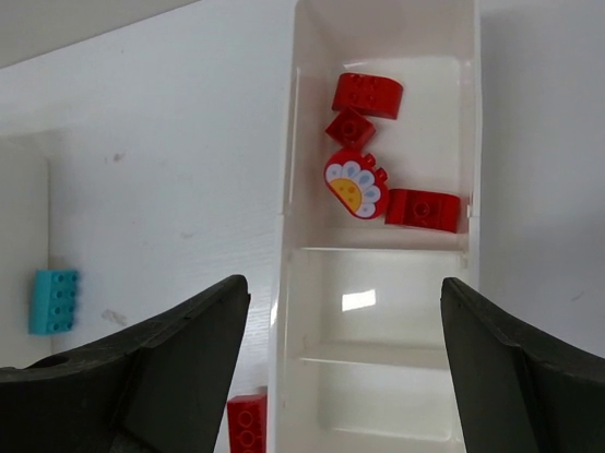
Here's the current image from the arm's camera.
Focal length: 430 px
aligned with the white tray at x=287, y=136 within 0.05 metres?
no
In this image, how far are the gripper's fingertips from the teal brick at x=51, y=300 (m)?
approx. 0.408 metres
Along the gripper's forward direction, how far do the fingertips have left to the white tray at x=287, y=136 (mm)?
approx. 180 millimetres
